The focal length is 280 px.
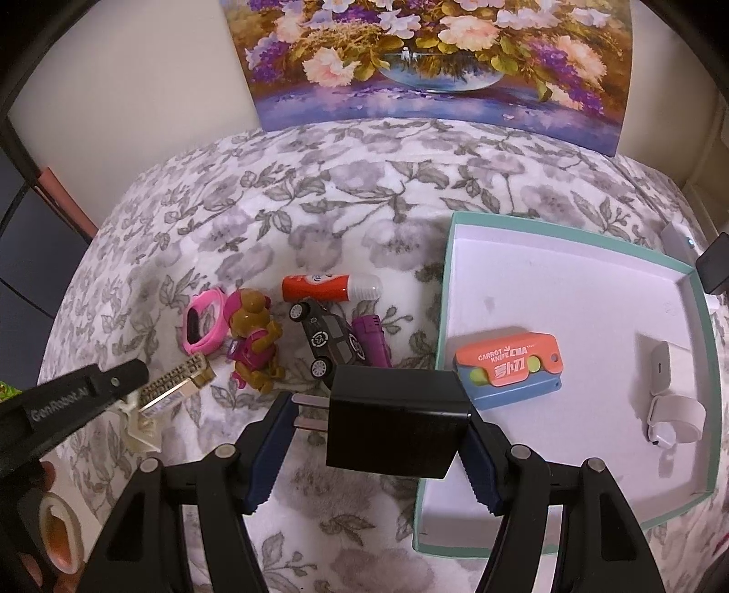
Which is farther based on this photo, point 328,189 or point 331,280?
point 328,189

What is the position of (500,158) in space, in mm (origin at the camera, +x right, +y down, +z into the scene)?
(152, -188, 256)

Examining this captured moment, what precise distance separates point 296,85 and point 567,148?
0.415 meters

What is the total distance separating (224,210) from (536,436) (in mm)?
401

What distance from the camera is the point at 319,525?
0.150m

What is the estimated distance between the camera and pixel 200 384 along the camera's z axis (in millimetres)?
152

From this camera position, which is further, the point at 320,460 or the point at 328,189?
the point at 328,189

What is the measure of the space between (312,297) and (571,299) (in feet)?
0.669

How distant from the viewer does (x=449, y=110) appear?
0.996 feet

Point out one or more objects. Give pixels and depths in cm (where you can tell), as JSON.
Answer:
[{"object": "purple lighter", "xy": [372, 340], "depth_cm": 19.1}, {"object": "orange-and-blue carrot knife toy", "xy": [508, 365], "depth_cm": 15.2}, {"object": "black plug adapter", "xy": [397, 420], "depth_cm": 9.2}, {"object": "teal-rimmed box lid", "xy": [444, 292], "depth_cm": 17.5}, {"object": "orange-red glue stick", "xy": [331, 288], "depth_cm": 20.2}, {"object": "flower painting", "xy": [433, 59]}]

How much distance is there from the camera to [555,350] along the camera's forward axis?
0.148 m

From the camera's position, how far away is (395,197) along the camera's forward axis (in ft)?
0.824

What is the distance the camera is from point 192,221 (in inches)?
12.39

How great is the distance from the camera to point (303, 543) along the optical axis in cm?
14.5

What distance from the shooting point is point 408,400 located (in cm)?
9.4

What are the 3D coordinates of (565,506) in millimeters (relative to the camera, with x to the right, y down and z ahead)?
(63, 59, 58)

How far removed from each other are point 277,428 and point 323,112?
454mm

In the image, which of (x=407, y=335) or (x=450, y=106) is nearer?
(x=407, y=335)
